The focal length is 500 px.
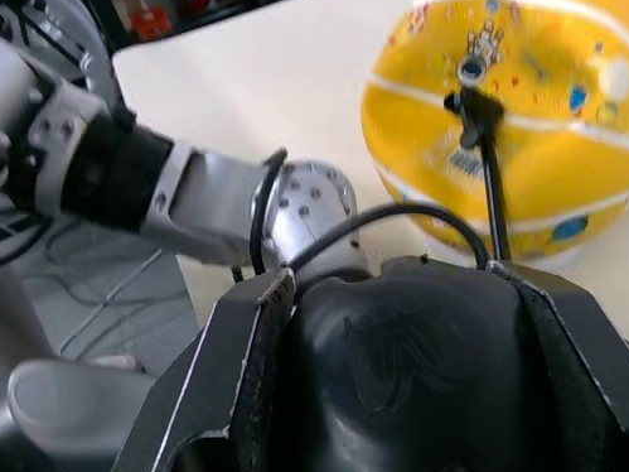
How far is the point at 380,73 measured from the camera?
1.016 feet

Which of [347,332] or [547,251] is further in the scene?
[547,251]

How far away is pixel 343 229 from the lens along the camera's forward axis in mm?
222

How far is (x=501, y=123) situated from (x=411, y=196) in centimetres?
6.4

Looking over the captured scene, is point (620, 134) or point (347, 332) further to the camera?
point (620, 134)

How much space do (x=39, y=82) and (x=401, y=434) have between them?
0.257m

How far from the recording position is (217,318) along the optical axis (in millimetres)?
73

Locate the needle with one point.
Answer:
(475, 109)

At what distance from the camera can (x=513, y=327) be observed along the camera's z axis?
0.238ft

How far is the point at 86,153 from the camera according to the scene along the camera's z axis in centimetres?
25.2

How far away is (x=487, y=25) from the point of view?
27.7 centimetres

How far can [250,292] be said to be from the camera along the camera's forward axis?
0.080m

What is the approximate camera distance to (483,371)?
6.7 cm

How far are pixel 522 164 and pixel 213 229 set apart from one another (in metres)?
0.164

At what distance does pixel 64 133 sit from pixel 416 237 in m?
0.224

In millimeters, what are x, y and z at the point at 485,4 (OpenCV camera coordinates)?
(96, -129, 272)

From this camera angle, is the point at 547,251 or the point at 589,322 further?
the point at 547,251

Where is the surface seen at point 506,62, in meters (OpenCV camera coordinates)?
(0.108, -0.098, 0.275)
